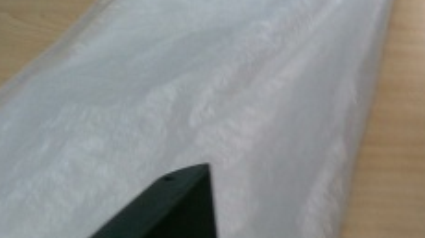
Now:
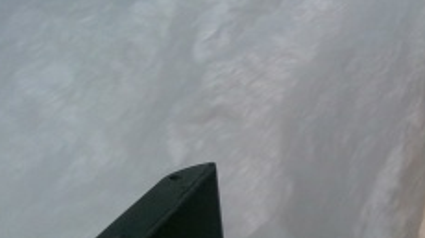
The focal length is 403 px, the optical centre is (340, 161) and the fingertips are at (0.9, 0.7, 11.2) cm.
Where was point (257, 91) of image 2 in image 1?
[234, 143]
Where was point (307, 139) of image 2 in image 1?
[268, 171]
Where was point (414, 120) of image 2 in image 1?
[336, 150]
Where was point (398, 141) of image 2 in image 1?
[325, 164]
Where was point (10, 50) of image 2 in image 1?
[60, 131]
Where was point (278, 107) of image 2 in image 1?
[248, 153]
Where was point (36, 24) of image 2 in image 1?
[78, 112]
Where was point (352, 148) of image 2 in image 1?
[296, 173]
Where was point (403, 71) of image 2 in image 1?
[330, 121]
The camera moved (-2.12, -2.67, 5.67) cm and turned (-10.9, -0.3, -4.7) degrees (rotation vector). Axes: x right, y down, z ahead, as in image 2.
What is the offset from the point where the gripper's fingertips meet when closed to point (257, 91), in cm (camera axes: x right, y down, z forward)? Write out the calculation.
Same point in image 1: (234, 143)
Lens distortion: small
With the camera's turn undone = (234, 143) rotated by (10.9, 0.3, 4.7) degrees = (238, 56)
Parallax in y = 56 − 91 = -35 px
Pixels from centre = 56 − 161 = -105 px
Depth = (focal length × move down − pixels from centre × move ahead) / parallax = (403 × (-2.67) − (-105) × 5.67) / (-35) = (-1076.01 − (-595.35)) / (-35) = -480.66 / (-35) = 13.7 cm
Right of the camera = (x − centre x) × depth / focal length = (257 − 340) × 13.7 / 403 = -2.8 cm
Down from the camera = (y − centre y) × depth / focal length = (91 − 161) × 13.7 / 403 = -2.4 cm
Offset = (right, down, depth) − fingertips = (-2.8, -2.4, 13.7) − (0.9, 0.7, 11.2) = (-3.7, -3.1, 2.5) cm
Is that point where the fingertips would close? no
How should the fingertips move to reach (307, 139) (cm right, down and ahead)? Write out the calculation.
Same point in image 1: (268, 171)
Lens distortion: small
With the camera's turn undone = (268, 171) rotated by (10.9, 0.3, 4.7) degrees = (272, 88)
Parallax in y = 88 − 139 = -51 px
Pixels from centre = 88 − 161 = -73 px
Depth = (focal length × move down − pixels from centre × move ahead) / parallax = (403 × (-2.67) − (-73) × 5.67) / (-51) = (-1076.01 − (-413.91)) / (-51) = -662.1 / (-51) = 13.0 cm
Right of the camera = (x − centre x) × depth / focal length = (307 − 340) × 13.0 / 403 = -1.1 cm
Down from the camera = (y − centre y) × depth / focal length = (139 − 161) × 13.0 / 403 = -0.7 cm
Offset = (right, down, depth) − fingertips = (-1.1, -0.7, 13.0) − (0.9, 0.7, 11.2) = (-2.0, -1.4, 1.8) cm
Is that point where the fingertips would close? no
